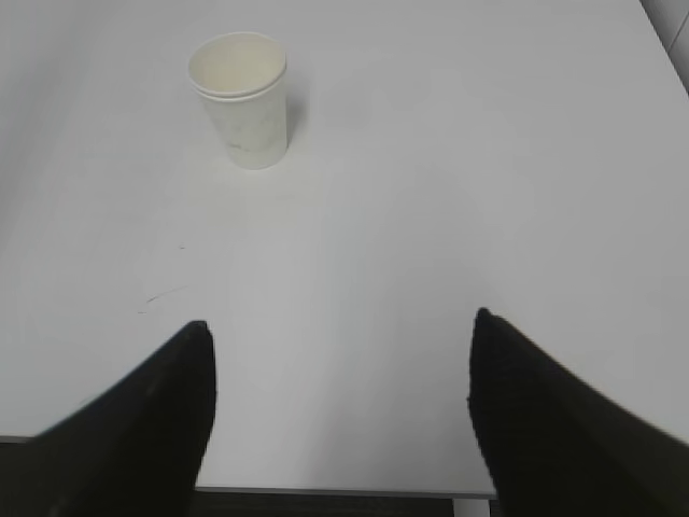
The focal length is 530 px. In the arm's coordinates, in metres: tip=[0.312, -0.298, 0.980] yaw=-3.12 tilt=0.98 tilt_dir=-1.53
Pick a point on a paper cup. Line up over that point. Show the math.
Paper cup: at (241, 98)
Where the gripper would land: (349, 481)
Gap right in the image: about -0.070 m
Gap up in the image: about 0.240 m
Image right, in the arm's axes = (cos(yaw), sin(yaw)) = (cos(-3.12), sin(-3.12)) = (-1.000, -0.022)
Image up, in the arm's axes = (-sin(yaw), cos(yaw)) = (0.022, -1.000)
Move = gap right * image right + gap up * image up = -0.070 * (-1.000, -0.022) + 0.240 * (0.022, -1.000) = (0.075, -0.238) m
Target = tip + move = (0.312, -0.298) + (0.075, -0.238) = (0.387, -0.536) m
Distance to move = sqrt(0.075^2 + (-0.238)^2) = 0.250 m
Lined up before the move (within 0.02 m)? 0.250 >= 0.02, so no
